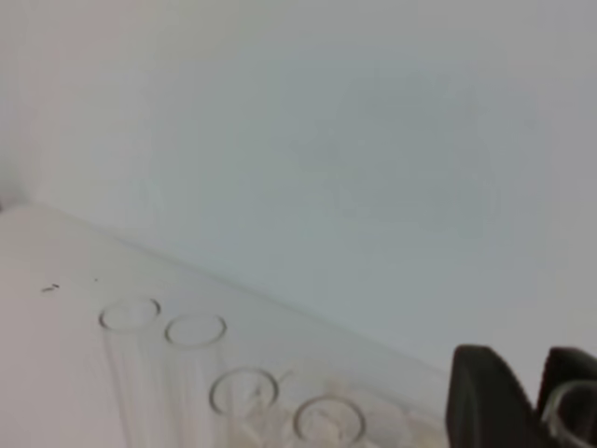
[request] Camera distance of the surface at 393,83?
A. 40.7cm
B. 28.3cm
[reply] B
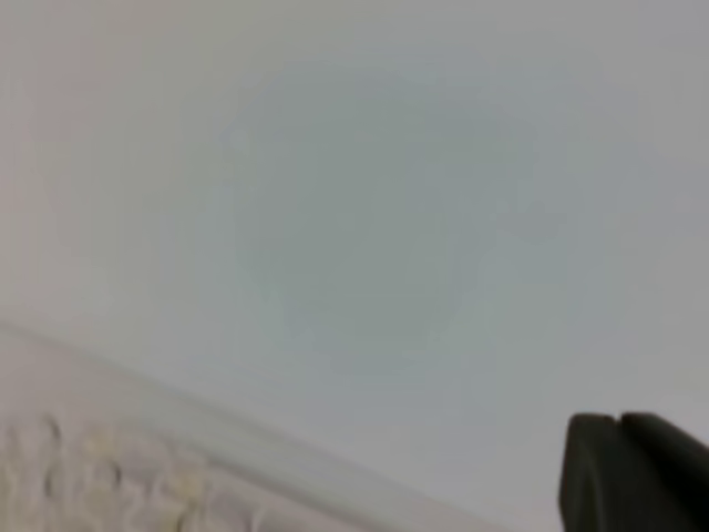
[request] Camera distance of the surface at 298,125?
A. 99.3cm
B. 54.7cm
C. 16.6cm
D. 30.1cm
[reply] D
